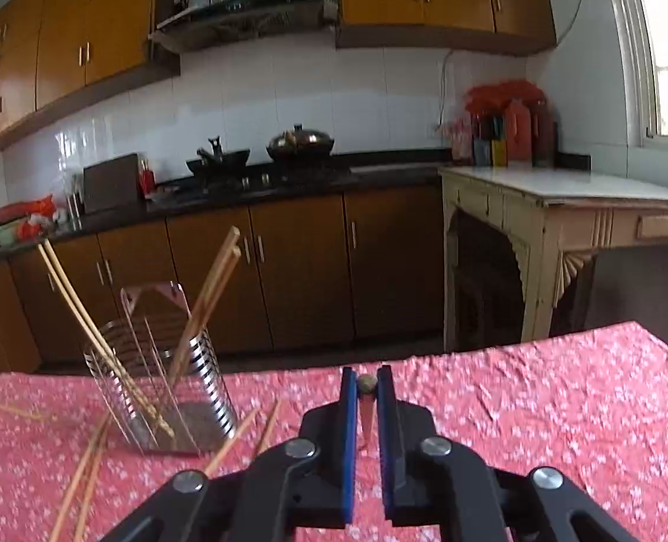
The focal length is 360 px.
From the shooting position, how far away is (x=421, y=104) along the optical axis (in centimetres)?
173.1

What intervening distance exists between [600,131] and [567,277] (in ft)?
3.45

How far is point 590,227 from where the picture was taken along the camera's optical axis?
60.4 cm

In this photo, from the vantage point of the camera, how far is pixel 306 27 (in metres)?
1.53

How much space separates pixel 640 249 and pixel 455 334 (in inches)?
34.35

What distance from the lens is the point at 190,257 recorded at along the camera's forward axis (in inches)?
55.06

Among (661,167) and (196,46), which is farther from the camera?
(196,46)

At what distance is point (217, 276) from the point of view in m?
0.27

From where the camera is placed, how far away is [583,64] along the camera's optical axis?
1.15 m

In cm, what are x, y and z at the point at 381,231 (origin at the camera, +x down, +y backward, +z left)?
(-15.3, -139.7, -18.2)

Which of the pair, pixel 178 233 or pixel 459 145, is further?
pixel 459 145

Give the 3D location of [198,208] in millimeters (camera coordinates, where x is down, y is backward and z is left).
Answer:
(-247, -1337, 532)

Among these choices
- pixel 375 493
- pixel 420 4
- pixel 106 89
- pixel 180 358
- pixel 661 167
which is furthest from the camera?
pixel 106 89

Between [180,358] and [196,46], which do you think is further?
[196,46]

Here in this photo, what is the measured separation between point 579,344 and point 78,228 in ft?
6.10

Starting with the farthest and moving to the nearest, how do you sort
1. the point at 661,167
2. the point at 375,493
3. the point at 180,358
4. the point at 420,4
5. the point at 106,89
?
the point at 106,89, the point at 420,4, the point at 661,167, the point at 180,358, the point at 375,493

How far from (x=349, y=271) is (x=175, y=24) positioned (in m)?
1.34

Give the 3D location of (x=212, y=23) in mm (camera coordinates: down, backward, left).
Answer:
(-1089, -1257, 560)

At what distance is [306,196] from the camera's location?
1.34 m

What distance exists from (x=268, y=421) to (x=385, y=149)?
168.2cm

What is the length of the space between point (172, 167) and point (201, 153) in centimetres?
49.8

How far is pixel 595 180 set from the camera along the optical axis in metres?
0.84

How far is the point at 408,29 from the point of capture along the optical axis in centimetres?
133.8
